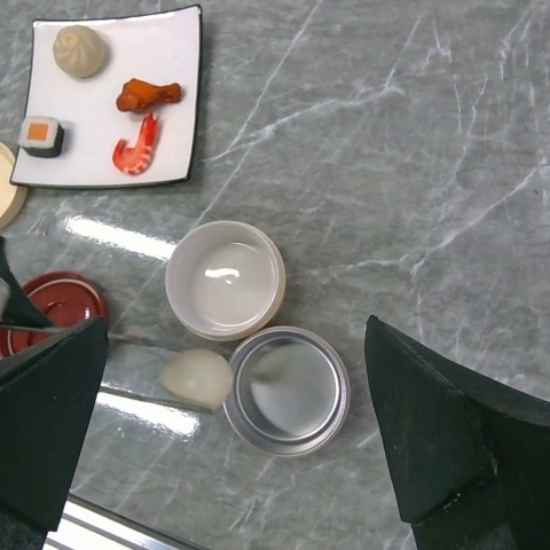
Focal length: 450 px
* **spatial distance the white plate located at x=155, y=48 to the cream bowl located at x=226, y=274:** 0.285m
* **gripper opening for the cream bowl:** 0.114m
